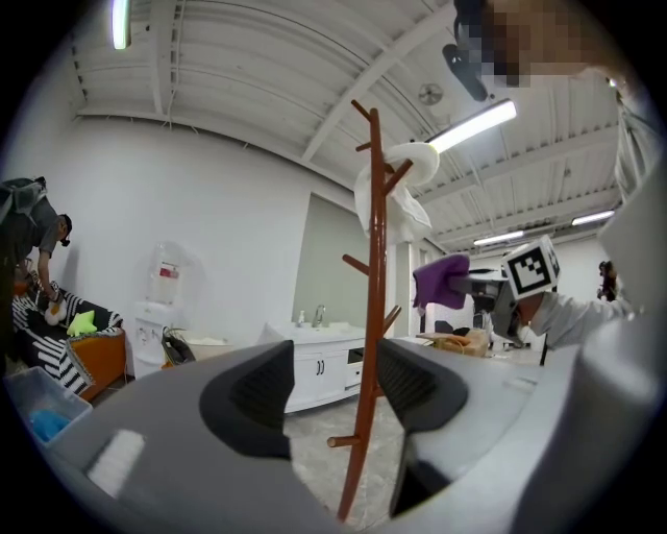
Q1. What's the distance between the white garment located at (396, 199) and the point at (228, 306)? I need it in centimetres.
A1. I'd say 150.9 centimetres.

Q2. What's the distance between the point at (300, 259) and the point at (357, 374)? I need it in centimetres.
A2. I'd say 134.4 centimetres.

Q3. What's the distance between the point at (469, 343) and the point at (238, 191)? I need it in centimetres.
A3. I'd say 399.6 centimetres.

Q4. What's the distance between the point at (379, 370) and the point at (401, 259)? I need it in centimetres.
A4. I'd say 331.5 centimetres.

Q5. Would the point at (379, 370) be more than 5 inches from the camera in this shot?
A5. No.

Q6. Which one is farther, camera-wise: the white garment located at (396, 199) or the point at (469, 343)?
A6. The point at (469, 343) is farther.

